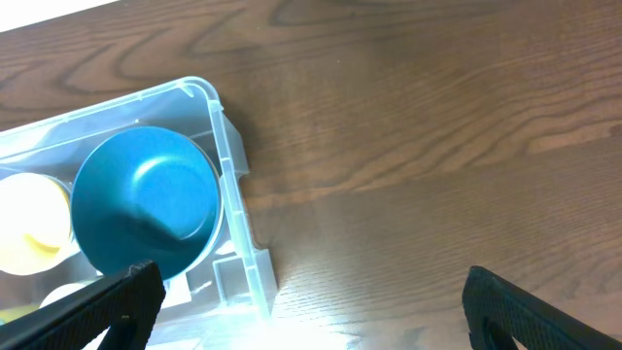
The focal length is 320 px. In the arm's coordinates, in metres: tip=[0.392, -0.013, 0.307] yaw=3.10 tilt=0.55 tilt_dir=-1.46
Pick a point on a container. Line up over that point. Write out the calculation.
Container: at (219, 300)
Going straight down, the gripper lands at: (332, 228)
Gap right in the picture ≈ -0.149 m
Gap up in the picture ≈ -0.095 m
Picture right, in the arm's axes = (cos(yaw), sin(yaw)) = (cos(3.10), sin(3.10)) = (-0.999, 0.042)
Picture up, in the arm's axes = (-sin(yaw), cos(yaw)) = (-0.042, -0.999)
Move = gap right × picture right + gap up × picture up = -0.149 × (-0.999, 0.042) + (-0.095) × (-0.042, -0.999) = (0.153, 0.089) m
Goal = tip + move = (0.392, -0.013) + (0.153, 0.089) = (0.545, 0.076) m
Length of the move = √(0.153² + 0.089²) = 0.177 m
Lined up already (within 0.02 m)? 0.177 ≥ 0.02, so no
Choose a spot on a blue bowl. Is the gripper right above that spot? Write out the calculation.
Blue bowl: at (146, 195)
Going straight down, the gripper lands at: (332, 228)
Gap right in the picture ≈ -0.233 m
Gap up in the picture ≈ 0.040 m
Picture right, in the arm's axes = (cos(yaw), sin(yaw)) = (cos(3.10), sin(3.10)) = (-0.999, 0.042)
Picture up, in the arm's axes = (-sin(yaw), cos(yaw)) = (-0.042, -0.999)
Move = gap right × picture right + gap up × picture up = -0.233 × (-0.999, 0.042) + 0.040 × (-0.042, -0.999) = (0.231, -0.050) m
Goal = tip + move = (0.392, -0.013) + (0.231, -0.050) = (0.623, -0.063) m
Length of the move = √(0.231² + (-0.050)²) = 0.236 m
Lined up (within 0.02 m)? 0.236 ≥ 0.02, so no
